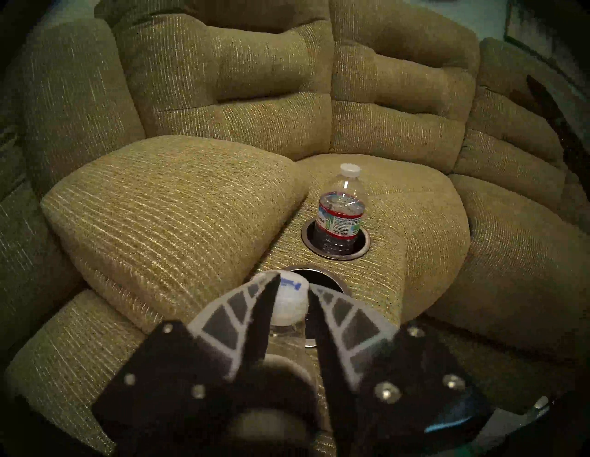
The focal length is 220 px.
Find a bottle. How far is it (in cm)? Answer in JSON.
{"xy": [343, 200], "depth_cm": 29.4}
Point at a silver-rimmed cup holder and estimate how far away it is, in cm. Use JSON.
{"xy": [361, 246], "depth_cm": 33.7}
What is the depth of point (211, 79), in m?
0.503
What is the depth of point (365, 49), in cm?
74.8
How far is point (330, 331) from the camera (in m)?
0.084
